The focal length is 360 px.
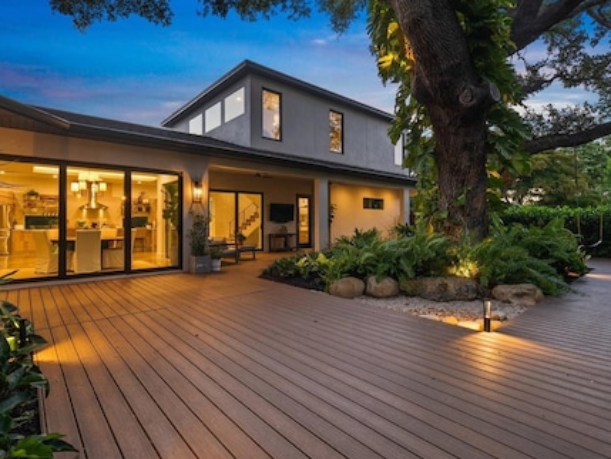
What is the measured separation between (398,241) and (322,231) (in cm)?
508

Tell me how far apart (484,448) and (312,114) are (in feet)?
39.6

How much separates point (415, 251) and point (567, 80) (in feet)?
28.8

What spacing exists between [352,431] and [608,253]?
13.8m

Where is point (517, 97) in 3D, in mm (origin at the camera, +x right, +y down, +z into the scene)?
(4074, -2517, 7166)

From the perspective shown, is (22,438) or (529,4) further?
(529,4)

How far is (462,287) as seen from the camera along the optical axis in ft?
17.7

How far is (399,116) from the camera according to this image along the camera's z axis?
7.52 meters

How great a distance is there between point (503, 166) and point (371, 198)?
29.5 feet

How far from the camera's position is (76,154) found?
678cm

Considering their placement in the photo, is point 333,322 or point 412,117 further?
point 412,117

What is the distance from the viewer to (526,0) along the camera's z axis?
831 cm

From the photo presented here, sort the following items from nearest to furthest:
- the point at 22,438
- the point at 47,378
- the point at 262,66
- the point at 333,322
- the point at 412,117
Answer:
the point at 22,438 → the point at 47,378 → the point at 333,322 → the point at 412,117 → the point at 262,66

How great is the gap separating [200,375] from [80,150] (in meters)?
6.02

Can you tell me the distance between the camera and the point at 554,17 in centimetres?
827

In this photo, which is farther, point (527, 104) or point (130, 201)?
point (527, 104)

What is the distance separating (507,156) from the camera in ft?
21.2

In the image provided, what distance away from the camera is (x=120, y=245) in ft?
24.5

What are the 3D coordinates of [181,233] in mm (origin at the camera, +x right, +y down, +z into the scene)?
(-2861, 98, 8200)

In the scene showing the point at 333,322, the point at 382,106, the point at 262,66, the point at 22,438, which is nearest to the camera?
the point at 22,438

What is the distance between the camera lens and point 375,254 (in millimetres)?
6112

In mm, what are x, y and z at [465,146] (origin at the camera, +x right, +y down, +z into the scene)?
(2758, -1429, 6395)

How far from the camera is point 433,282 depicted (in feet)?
17.9
